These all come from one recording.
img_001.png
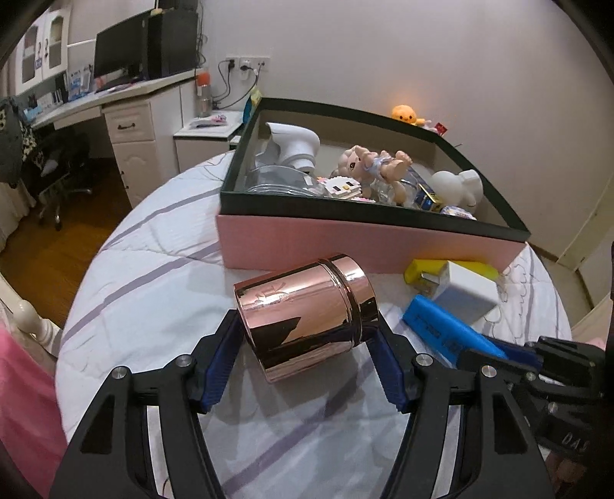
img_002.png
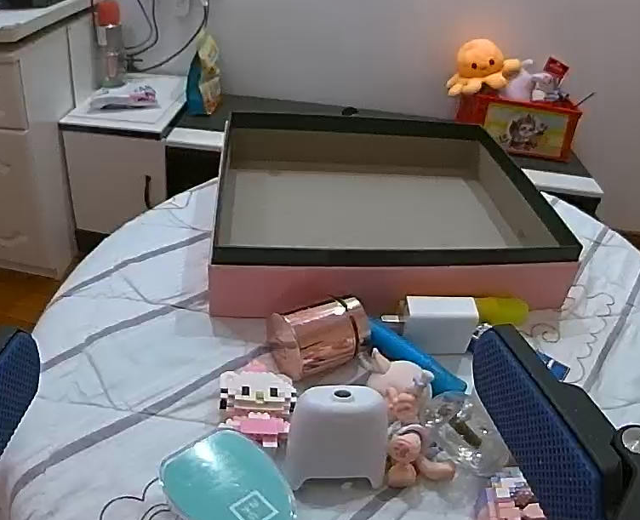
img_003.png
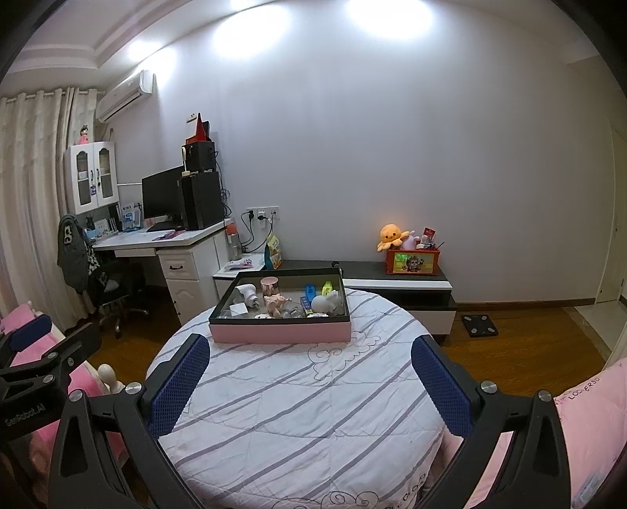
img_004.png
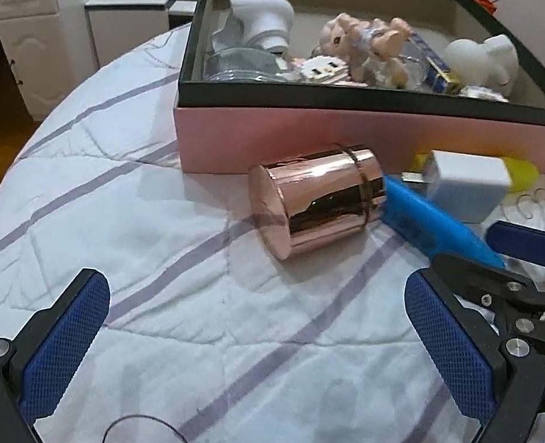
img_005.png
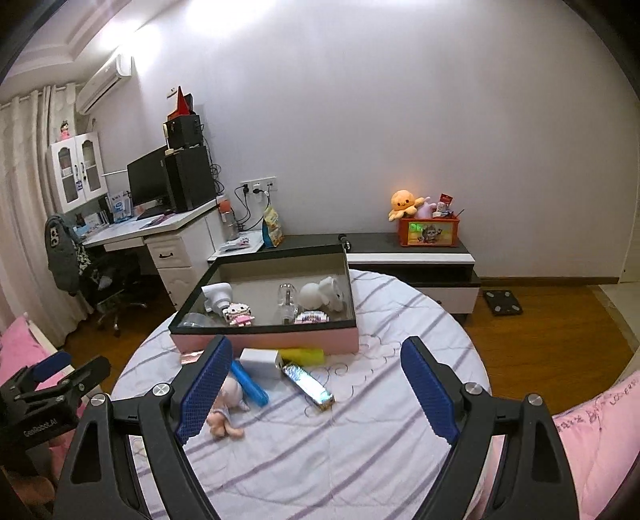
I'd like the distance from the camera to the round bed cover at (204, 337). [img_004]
Roughly 142 millimeters.
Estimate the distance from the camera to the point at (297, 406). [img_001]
It's 100 millimeters away.
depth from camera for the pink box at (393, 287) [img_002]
Estimated at 363 millimeters.
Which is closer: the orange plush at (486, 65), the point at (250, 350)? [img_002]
the point at (250, 350)
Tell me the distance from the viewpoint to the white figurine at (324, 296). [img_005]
It's 379 millimeters away.
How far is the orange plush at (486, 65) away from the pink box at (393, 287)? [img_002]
Around 1130 millimeters.
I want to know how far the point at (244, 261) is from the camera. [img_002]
Somewhere near 340 millimeters.
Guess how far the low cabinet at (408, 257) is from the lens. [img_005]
1162 millimeters.
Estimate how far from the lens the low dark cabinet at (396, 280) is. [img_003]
Maybe 1332 millimeters.
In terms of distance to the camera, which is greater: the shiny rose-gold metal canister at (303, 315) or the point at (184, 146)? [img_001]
The point at (184, 146) is the farther one.
